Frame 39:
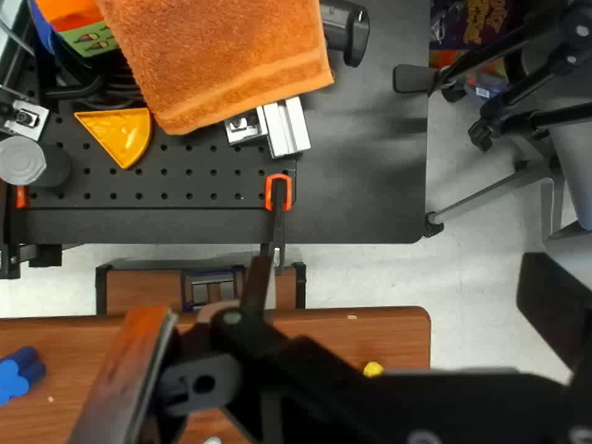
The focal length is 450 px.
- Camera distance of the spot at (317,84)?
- 43.7 centimetres
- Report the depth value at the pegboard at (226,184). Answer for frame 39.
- 48.4 centimetres
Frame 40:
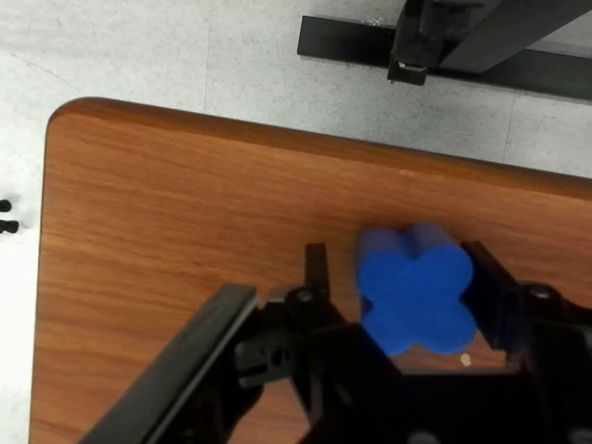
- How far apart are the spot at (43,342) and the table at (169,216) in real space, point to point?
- 8.8 centimetres
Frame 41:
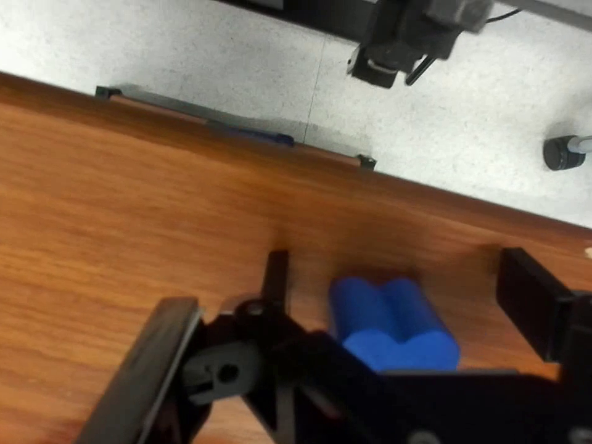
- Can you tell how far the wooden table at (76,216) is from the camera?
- 15.5 centimetres
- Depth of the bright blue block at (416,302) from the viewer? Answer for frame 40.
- 14.7 centimetres
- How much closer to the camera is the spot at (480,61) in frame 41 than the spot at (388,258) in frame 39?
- 41.3 centimetres
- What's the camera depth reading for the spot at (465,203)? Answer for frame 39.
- 114.0 centimetres
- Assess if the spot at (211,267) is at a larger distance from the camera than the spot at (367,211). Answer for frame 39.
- yes
